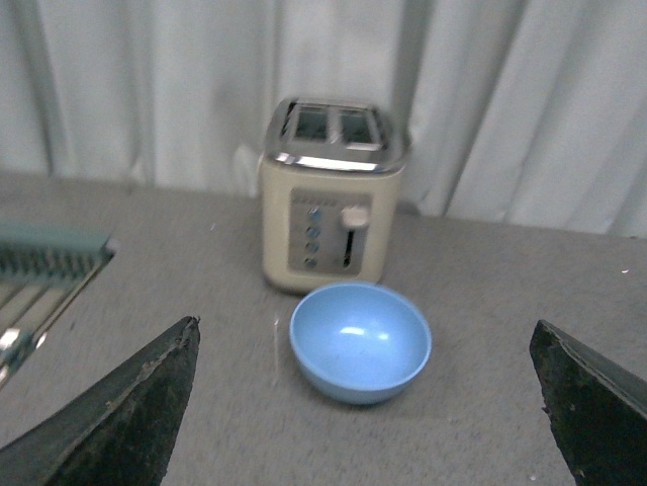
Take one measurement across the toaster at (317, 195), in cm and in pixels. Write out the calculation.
Real size ≈ 14.6 cm
Endpoints: (261, 191), (397, 202)
Size in pixels = sqrt((397 - 261)^2 + (202 - 191)^2) = 136 px
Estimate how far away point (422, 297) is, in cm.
52.4
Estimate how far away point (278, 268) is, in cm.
47.3
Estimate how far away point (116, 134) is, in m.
0.670
